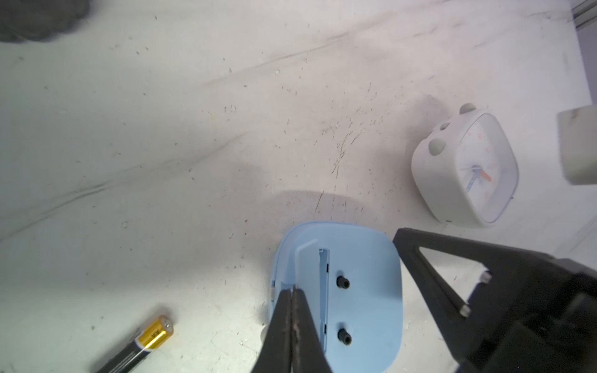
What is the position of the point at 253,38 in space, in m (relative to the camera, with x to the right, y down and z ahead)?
(-0.037, -0.125, 0.192)

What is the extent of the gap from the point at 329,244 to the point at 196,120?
0.134 m

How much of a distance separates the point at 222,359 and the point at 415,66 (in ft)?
1.067

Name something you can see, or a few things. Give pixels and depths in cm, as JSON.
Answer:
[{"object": "gold-and-black cylindrical battery", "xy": [151, 336], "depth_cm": 12.6}, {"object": "white marble table", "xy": [162, 129], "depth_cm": 15.8}]

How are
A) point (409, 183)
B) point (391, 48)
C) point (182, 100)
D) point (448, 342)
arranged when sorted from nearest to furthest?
point (448, 342)
point (182, 100)
point (409, 183)
point (391, 48)

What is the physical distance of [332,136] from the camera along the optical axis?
0.198m

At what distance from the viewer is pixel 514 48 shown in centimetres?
31.2

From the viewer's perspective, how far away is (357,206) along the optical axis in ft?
0.634

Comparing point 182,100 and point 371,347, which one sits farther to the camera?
point 182,100

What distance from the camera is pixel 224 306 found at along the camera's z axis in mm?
151

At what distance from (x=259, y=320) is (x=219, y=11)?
0.244 meters

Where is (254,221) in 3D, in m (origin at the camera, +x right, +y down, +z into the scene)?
(-0.030, 0.028, 0.166)

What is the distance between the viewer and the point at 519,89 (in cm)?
29.9

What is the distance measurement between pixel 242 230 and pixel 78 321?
10.8 cm

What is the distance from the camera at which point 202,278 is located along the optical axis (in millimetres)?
149

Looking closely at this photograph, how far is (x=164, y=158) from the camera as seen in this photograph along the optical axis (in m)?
0.155

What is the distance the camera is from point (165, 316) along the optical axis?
140 millimetres

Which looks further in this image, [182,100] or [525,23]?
[525,23]
